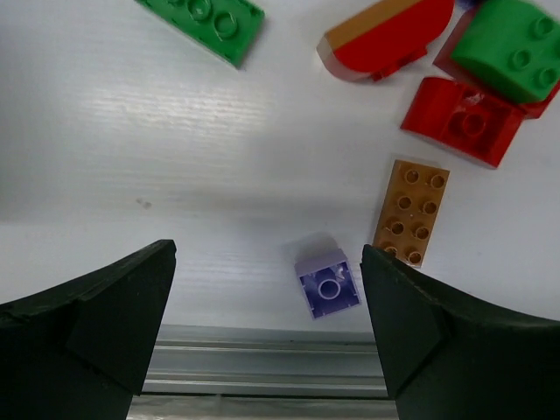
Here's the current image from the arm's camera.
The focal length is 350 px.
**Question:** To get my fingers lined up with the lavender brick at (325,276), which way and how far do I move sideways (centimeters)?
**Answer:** That's 3.3 cm to the right.

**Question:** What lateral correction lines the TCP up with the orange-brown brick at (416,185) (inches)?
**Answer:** About 3.5 in to the right.

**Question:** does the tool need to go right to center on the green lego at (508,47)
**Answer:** yep

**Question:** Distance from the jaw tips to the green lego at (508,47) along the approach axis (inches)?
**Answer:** Roughly 3.3 in.

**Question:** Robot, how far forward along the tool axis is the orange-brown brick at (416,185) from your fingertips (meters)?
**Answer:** 0.062 m or so.

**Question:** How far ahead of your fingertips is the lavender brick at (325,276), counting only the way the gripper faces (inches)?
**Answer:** 0.7 in.

